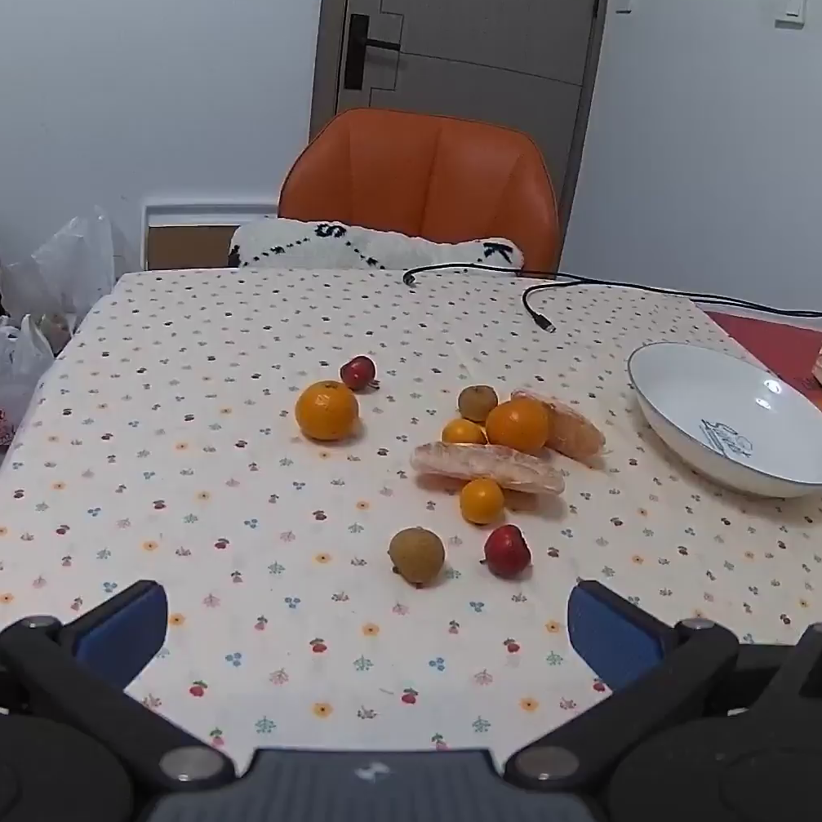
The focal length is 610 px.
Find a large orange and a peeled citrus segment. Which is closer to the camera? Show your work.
Large orange: pixel (325, 410), depth ≈ 37.8 cm
Peeled citrus segment: pixel (520, 473), depth ≈ 34.2 cm
Compare the depths: 34.2 < 37.8
Closer: peeled citrus segment
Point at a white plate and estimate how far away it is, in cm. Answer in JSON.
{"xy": [719, 410], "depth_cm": 47.8}
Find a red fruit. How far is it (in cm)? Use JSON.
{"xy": [506, 546], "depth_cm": 30.1}
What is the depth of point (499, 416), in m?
0.382
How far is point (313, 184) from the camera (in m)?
0.980
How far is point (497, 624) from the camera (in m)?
0.282
